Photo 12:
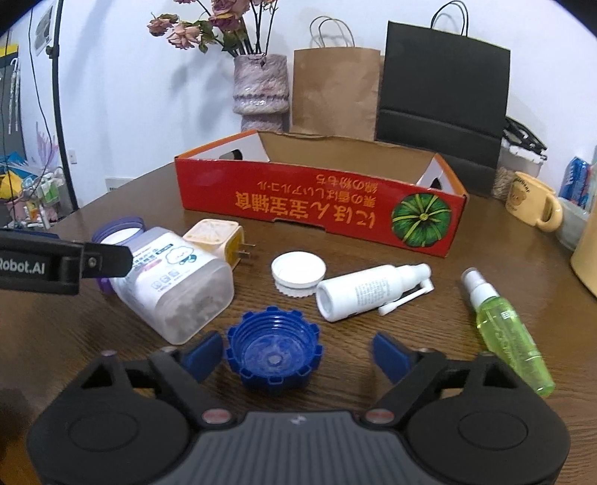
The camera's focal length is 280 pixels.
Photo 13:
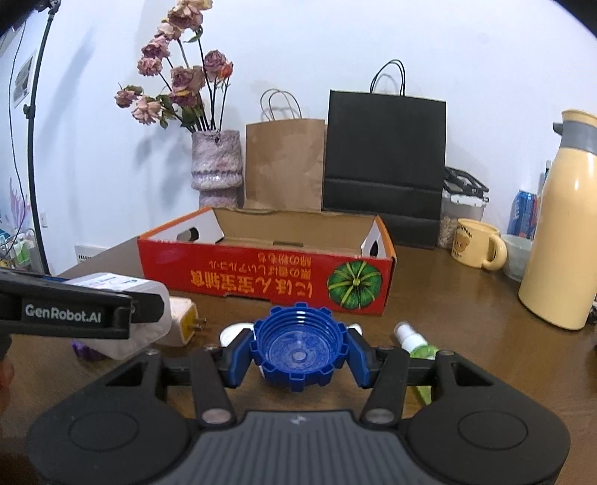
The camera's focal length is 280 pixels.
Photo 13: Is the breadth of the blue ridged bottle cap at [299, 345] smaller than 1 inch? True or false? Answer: false
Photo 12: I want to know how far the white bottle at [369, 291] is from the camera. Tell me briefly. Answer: The z-distance from the camera to the white bottle at [369, 291] is 7.1 inches.
